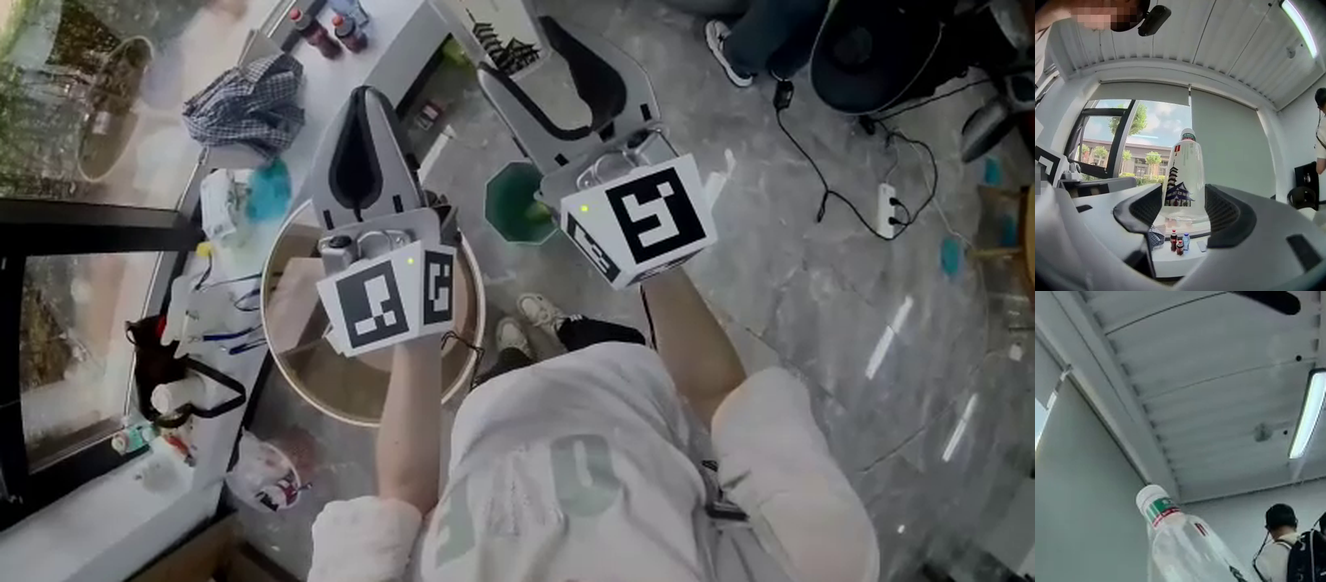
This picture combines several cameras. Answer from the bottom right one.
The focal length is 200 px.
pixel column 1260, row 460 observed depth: 2.99 metres
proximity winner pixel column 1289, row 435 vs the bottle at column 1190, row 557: the bottle at column 1190, row 557
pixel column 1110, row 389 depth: 1.65 metres
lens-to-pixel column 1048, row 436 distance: 0.94 metres
